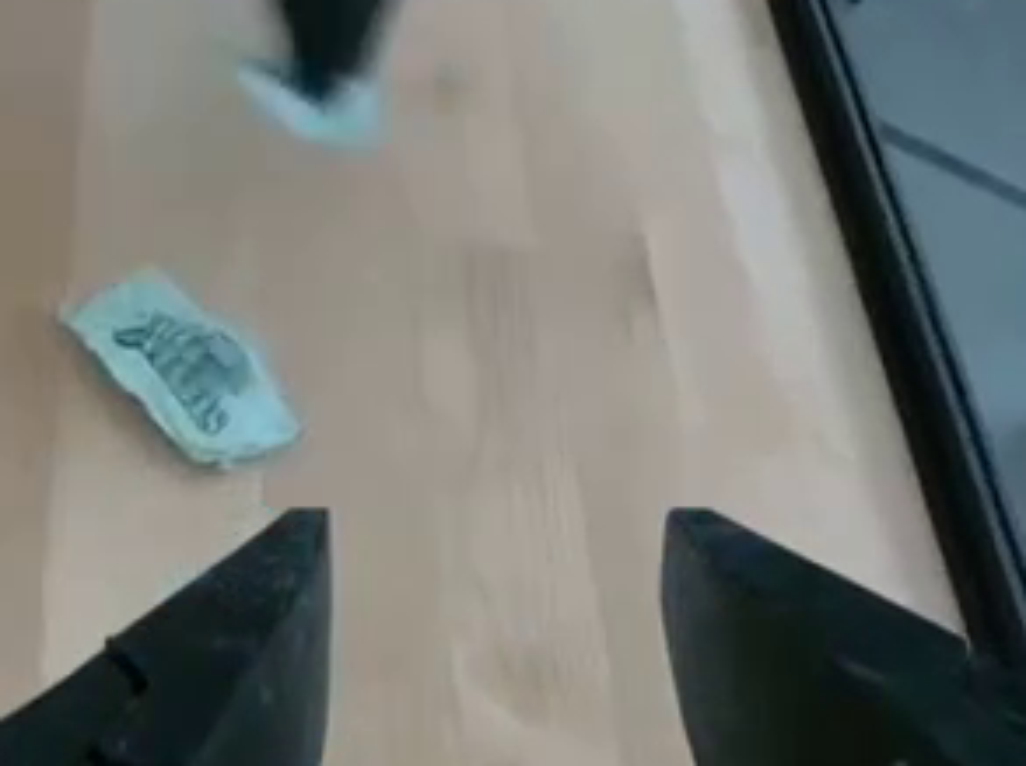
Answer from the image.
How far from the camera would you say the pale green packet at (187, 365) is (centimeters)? 24.9 cm
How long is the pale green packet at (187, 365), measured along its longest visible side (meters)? 0.050 m
